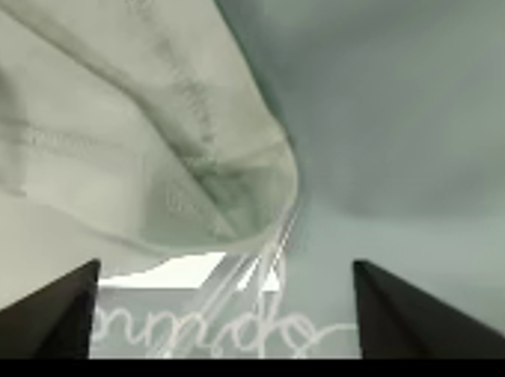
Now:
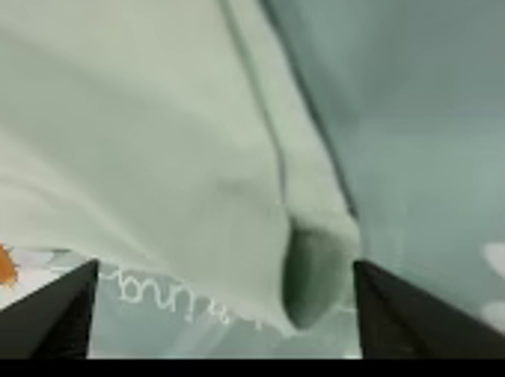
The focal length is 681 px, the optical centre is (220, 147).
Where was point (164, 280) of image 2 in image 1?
[139, 310]
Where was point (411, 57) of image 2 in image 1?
out of view
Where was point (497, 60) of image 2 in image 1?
out of view
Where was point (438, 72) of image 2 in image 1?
out of view
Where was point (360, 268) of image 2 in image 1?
on the gripper
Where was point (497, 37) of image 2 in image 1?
out of view
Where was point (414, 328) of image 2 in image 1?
on the gripper
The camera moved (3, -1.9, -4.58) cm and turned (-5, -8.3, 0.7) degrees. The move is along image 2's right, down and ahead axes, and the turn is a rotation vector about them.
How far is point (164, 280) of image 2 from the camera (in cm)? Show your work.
In image 1: (139, 310)
Lens distortion: small
Without the rotation = (139, 310) rotated by (5, 8.3, -0.7) degrees = (240, 248)
Parallax in x = 240 - 164 = 76 px
Pixels from centre = 240 - 220 = 20 px
Depth = (focal length * move right - pixels from centre * move ahead) / parallax = (681 * 3 - 20 * (-4.58)) / 76 = (2043 - (-91.6)) / 76 = 2134.6 / 76 = 28.1 cm
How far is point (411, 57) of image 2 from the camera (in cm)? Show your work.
In image 1: out of view, so can't triangulate
Depth ≈ 16.2 cm
